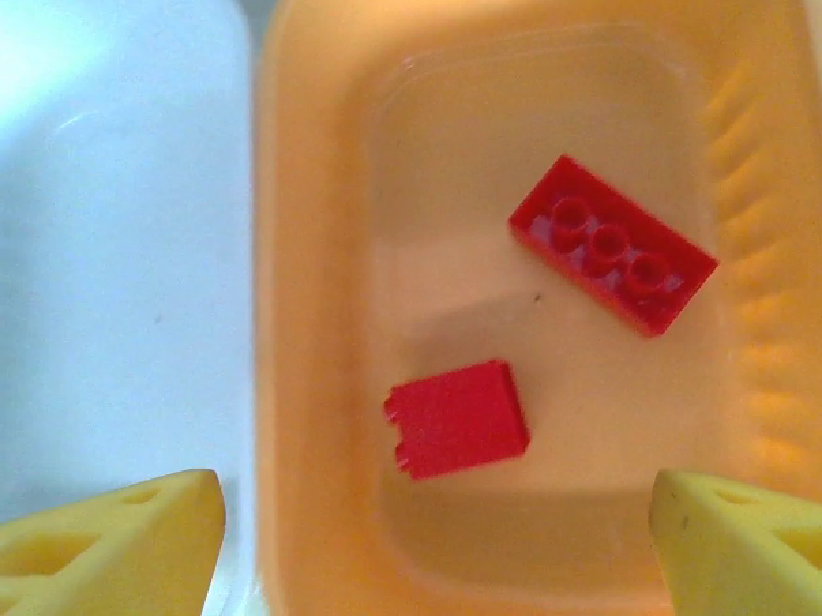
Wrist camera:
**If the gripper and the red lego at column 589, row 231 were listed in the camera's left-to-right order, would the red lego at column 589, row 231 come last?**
yes

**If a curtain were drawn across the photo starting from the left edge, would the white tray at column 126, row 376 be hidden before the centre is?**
yes

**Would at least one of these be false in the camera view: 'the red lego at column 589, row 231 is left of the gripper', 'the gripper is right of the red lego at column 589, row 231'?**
yes

